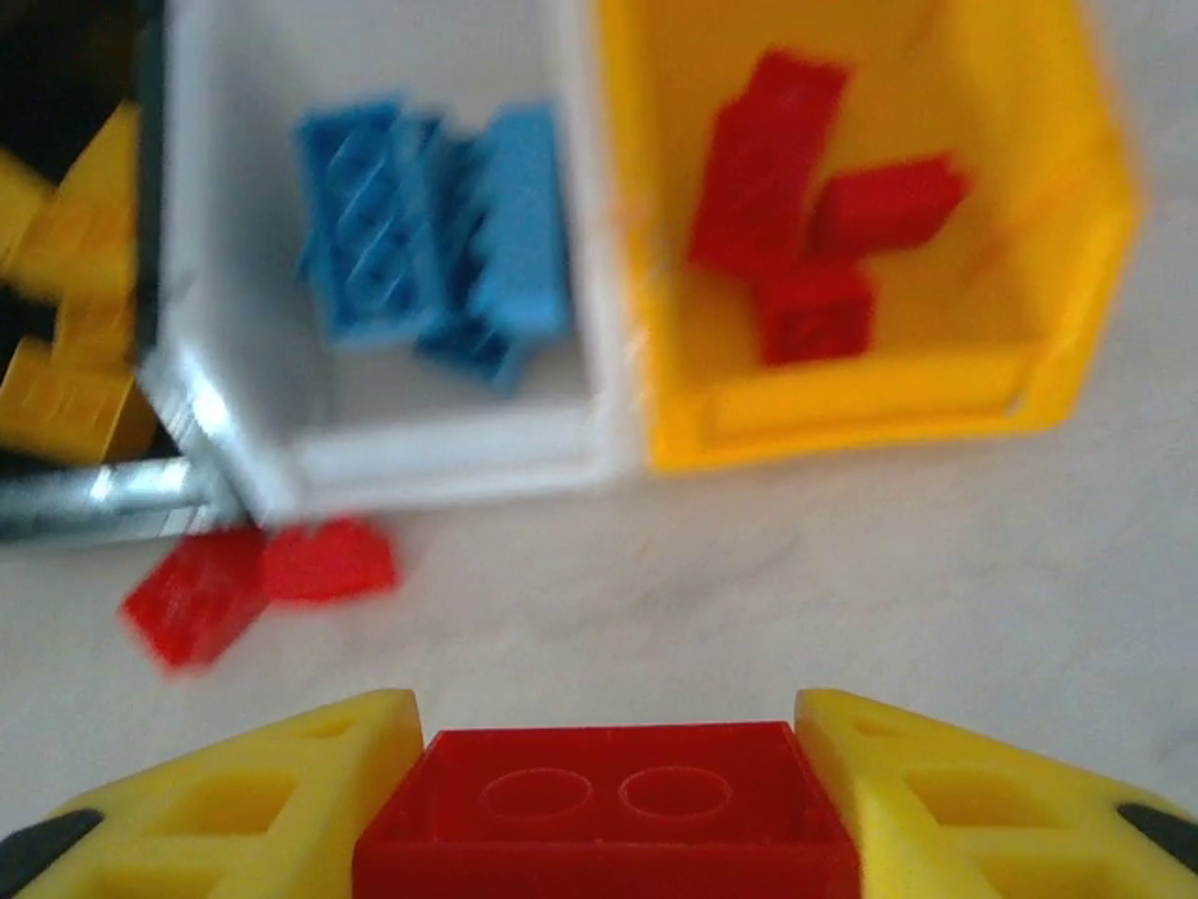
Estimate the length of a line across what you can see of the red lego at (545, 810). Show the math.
True size ≈ 4.5 cm
Edges: (382, 810), (833, 810)
Size in the image = 833 − 382 = 451 px
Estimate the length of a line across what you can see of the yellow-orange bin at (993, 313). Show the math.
True size ≈ 12.2 cm
Edges: (624, 236), (1136, 185)
Size in the image = √((1136 − 624)² + (236 − 185)²) = 515 px
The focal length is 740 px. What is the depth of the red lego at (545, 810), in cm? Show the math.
Distance = focal length × true size ÷ size in the image = 740 × 4.5 ÷ 451 = 7.4 cm
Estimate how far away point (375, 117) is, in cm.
20.6
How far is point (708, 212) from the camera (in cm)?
22.9
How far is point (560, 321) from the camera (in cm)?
21.2
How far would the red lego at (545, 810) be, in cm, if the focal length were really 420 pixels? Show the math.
Distance = focal length × true size ÷ size in the image = 420 × 4.5 ÷ 451 = 4.2 cm
